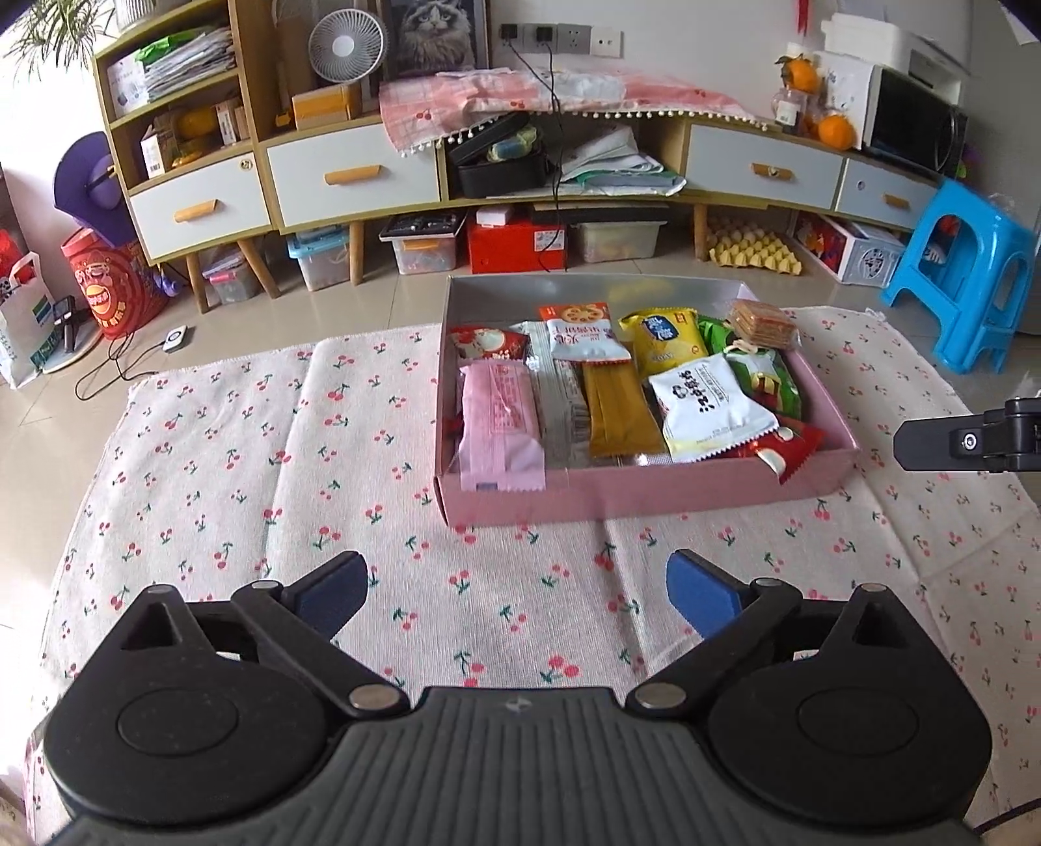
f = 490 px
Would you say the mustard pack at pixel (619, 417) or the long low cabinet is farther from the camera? The long low cabinet
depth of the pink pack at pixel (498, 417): Roughly 23.6 centimetres
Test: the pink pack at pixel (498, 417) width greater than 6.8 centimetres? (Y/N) N
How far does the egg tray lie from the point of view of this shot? Roughly 113.1 centimetres
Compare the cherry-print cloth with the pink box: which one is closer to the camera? The pink box
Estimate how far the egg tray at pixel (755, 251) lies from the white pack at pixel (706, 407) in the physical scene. Roughly 114.6 centimetres
